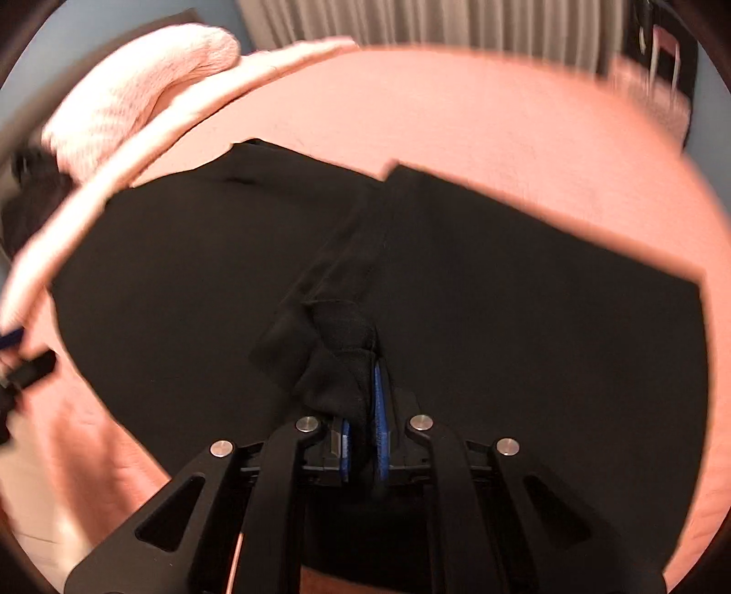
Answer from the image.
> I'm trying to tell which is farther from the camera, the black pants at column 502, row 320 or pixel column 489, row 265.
For the black pants at column 502, row 320 versus pixel column 489, row 265, the deeper object is pixel column 489, row 265.
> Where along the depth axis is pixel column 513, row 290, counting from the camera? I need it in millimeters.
In camera coordinates, pixel column 513, row 290 has a depth of 153mm.
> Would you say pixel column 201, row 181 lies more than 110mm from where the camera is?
yes
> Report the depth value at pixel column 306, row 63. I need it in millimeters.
Measured from the camera, pixel column 306, row 63 is 661mm away.
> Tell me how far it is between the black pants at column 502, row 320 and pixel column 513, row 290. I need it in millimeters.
The black pants at column 502, row 320 and pixel column 513, row 290 sit about 24mm from each other.
